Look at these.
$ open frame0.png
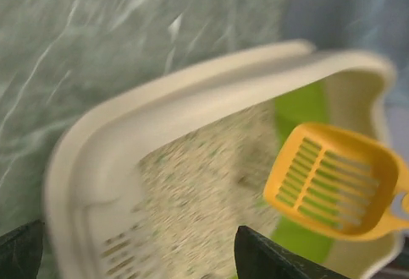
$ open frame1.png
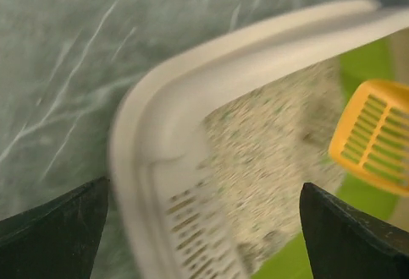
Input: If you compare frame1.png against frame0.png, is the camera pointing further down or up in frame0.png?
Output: up
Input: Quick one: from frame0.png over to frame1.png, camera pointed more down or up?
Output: down
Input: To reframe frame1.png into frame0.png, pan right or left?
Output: right
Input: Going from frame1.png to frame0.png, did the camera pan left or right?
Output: right
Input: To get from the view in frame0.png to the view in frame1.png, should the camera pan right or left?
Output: left
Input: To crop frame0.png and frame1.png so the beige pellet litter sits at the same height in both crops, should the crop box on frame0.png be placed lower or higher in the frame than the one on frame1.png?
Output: lower
